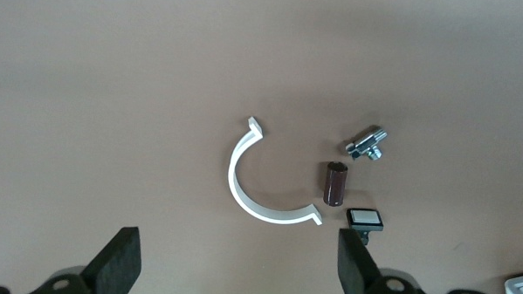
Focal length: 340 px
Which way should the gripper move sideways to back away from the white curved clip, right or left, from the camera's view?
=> left
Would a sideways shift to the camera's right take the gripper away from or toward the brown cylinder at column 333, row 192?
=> toward
